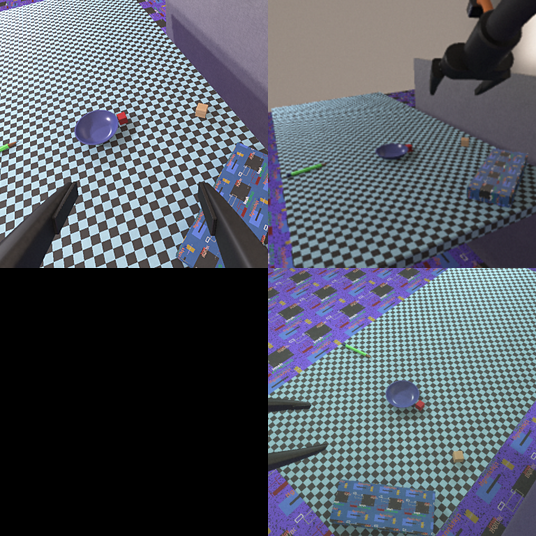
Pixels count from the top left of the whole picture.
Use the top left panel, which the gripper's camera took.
Q: Estimate the camera's range to the cube located at (122, 118). I need it in millimetres. Number only.
A: 506
Q: Estimate the camera's range to the surface at (4, 172). I need it in millimetres. Number only.
A: 488
Q: Estimate the camera's range to the box located at (248, 196). I need it in millimetres. Number only.
A: 347
Q: Estimate the camera's range to the surface at (228, 79). I need it in millimetres. Number only.
A: 907
Q: Estimate the camera's range to the bowl located at (96, 127). I need it in millimetres. Number only.
A: 523
Q: Estimate the camera's range to the surface at (179, 216). I need it in millimetres. Number only.
A: 375
Q: Quick one: depth of the surface at (172, 109) (millimetres)? Number only.
A: 526
